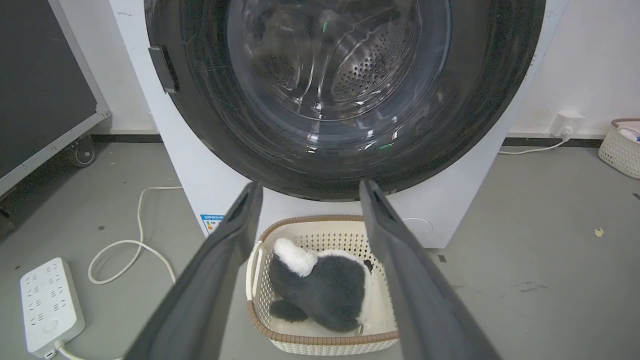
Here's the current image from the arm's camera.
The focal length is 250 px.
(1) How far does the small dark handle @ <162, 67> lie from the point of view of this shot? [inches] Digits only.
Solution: 12.3
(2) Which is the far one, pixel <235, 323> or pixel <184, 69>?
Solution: pixel <235, 323>
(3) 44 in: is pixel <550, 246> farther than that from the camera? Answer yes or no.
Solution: no
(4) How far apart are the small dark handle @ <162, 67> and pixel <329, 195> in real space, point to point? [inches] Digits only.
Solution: 12.3
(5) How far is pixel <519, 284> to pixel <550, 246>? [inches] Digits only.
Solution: 7.4
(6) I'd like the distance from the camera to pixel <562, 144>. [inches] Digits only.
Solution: 39.7
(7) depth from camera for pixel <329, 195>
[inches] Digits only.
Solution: 17.2
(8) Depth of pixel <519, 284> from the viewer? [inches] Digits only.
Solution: 22.2
